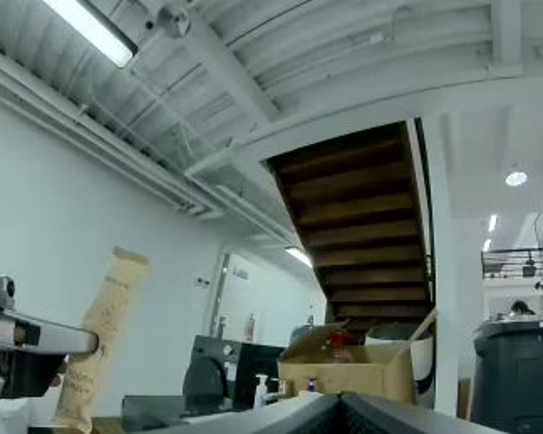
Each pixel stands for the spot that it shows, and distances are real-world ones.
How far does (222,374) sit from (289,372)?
69.1cm

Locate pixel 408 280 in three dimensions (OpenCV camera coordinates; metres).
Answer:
(1.341, 0.603, 2.204)

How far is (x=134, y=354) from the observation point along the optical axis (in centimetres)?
237.6

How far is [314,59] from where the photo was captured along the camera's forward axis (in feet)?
5.355

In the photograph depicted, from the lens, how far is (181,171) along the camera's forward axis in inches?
111.56

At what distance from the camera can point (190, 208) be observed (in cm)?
310.2

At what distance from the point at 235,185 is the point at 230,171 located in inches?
7.42

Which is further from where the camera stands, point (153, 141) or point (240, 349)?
point (153, 141)

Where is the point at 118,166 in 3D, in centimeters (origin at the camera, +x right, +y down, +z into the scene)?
(-156.9, -54.9, 260.5)

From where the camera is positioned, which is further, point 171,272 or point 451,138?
point 451,138

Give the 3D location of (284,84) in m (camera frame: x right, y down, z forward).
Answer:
(0.057, -0.973, 1.858)

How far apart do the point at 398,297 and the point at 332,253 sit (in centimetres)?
86.6

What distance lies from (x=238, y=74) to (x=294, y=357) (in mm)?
1824

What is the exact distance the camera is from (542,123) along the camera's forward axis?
244.4 centimetres

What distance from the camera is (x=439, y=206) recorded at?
44.18 inches

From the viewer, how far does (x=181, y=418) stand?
77.1cm

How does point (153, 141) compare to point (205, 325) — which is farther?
point (205, 325)

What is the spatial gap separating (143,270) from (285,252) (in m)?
4.088

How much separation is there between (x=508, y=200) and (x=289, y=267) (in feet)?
15.612

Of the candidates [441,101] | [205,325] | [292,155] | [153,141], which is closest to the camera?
[441,101]

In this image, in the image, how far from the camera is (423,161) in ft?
6.940

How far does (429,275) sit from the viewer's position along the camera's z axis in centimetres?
220.2

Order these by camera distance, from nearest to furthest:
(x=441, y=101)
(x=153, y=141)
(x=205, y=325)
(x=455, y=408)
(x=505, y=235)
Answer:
1. (x=455, y=408)
2. (x=441, y=101)
3. (x=153, y=141)
4. (x=205, y=325)
5. (x=505, y=235)
